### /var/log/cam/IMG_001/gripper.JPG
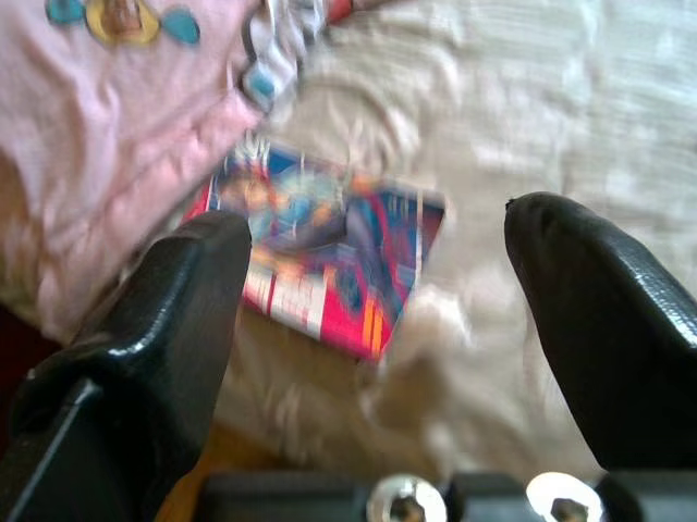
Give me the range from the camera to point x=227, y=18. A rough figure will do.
Point x=227, y=18 has a depth from the camera of 0.50 metres.
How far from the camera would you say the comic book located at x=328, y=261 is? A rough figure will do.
The comic book located at x=328, y=261 sits 0.38 metres from the camera.
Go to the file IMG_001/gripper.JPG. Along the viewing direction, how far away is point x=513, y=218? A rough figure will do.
Measured from the camera, point x=513, y=218 is 0.10 metres away.
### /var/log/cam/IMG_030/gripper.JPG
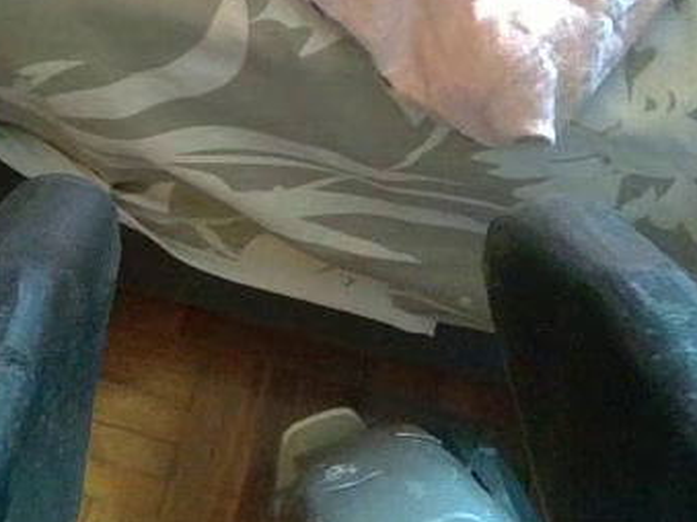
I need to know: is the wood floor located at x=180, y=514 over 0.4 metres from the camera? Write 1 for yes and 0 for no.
1
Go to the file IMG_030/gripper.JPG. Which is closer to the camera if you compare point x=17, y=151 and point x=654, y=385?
In the comparison between point x=17, y=151 and point x=654, y=385, the closer to the camera is point x=654, y=385.
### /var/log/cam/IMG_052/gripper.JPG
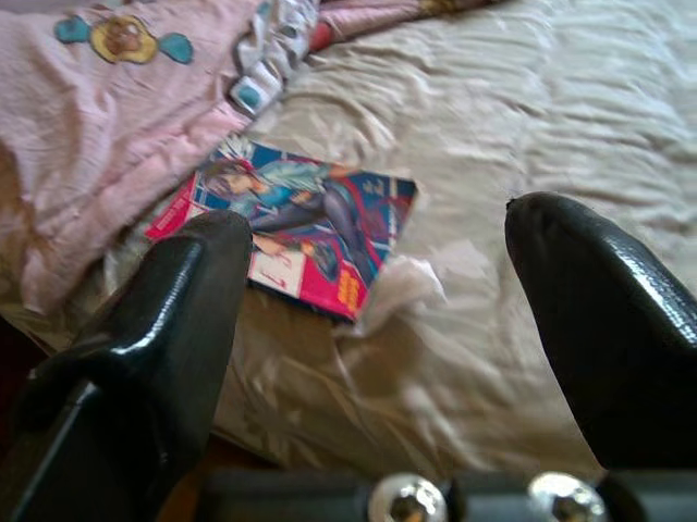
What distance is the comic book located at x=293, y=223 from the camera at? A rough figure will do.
Relative to the camera, the comic book located at x=293, y=223 sits at a depth of 0.41 metres.
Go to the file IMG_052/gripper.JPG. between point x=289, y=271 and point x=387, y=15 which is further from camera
Of point x=289, y=271 and point x=387, y=15, the camera is farther from point x=387, y=15.
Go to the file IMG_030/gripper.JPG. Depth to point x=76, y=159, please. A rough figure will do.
The estimated depth of point x=76, y=159 from the camera is 0.38 metres.
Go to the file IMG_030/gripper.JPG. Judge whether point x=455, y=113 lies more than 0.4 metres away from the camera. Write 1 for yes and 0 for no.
0
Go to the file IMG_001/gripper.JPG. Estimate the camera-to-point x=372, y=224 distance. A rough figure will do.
Looking through the camera, point x=372, y=224 is about 0.39 metres away.
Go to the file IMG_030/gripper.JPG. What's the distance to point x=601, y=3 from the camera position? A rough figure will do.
The distance from the camera to point x=601, y=3 is 0.24 metres.
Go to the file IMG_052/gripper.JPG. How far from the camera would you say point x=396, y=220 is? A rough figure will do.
Point x=396, y=220 appears at a camera distance of 0.40 metres.
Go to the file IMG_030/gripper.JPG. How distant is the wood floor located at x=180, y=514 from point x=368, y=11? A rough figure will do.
The distance from point x=368, y=11 to the wood floor located at x=180, y=514 is 0.48 metres.
